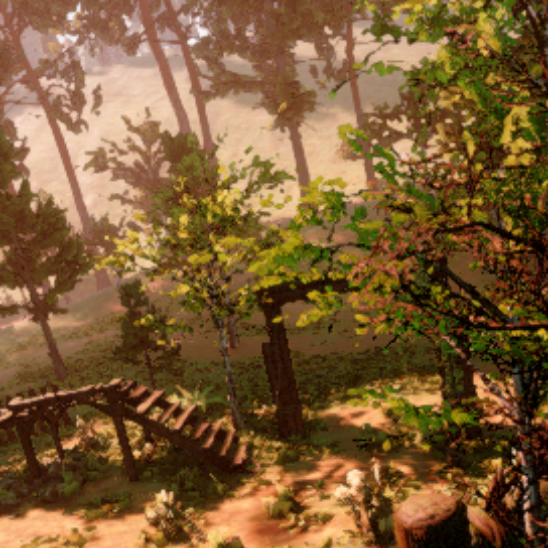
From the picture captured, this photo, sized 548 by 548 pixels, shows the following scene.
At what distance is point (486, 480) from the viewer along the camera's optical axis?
401 inches

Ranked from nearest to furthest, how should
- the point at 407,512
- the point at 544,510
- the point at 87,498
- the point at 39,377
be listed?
1. the point at 407,512
2. the point at 544,510
3. the point at 87,498
4. the point at 39,377

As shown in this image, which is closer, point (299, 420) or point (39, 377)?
point (299, 420)

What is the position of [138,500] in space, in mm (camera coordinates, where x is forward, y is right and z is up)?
(11877, -2641, -4426)

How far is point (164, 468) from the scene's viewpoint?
13023 mm

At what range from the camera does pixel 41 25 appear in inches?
1755

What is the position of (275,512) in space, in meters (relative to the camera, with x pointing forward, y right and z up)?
(10.40, 0.02, -4.09)

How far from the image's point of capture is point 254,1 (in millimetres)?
46957

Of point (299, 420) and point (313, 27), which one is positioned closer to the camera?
point (299, 420)

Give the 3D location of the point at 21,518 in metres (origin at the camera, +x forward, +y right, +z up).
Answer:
(11.54, -4.80, -4.66)

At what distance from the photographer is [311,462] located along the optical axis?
41.6 ft

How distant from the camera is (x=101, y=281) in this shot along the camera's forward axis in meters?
47.9

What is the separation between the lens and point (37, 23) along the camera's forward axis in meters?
44.5

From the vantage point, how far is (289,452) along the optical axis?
43.2 ft

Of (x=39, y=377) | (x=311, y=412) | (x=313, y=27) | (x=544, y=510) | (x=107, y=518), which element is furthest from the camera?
(x=313, y=27)

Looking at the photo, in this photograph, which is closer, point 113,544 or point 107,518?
point 113,544

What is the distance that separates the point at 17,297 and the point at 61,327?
19892 millimetres

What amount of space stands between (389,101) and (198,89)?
32.6 meters

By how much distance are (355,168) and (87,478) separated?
51.7 meters

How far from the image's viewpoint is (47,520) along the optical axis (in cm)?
1139

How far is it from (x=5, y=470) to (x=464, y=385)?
11.2m

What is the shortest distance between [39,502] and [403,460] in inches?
285

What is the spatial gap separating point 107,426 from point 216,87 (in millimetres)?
32525
